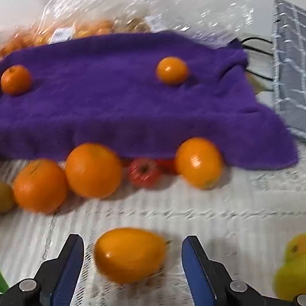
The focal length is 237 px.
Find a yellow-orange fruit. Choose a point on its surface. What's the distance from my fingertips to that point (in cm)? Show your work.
Where the fingertips would meet: pixel (132, 245), depth ≈ 12.9 cm
Yellow-orange fruit: pixel (130, 255), depth ≈ 11.7 cm
Forward = object depth − fingertip depth = 11.7 − 12.9 = -1.2 cm
Right of the fingertips ≈ -0.1 cm
Down from the fingertips ≈ 0.2 cm
Distance = √(forward² + right² + down²) = √((-1.2)² + (-0.1)² + 0.2²) = 1.2 cm
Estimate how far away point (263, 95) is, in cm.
23.7
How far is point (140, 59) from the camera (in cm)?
29.4
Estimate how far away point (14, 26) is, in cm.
43.9
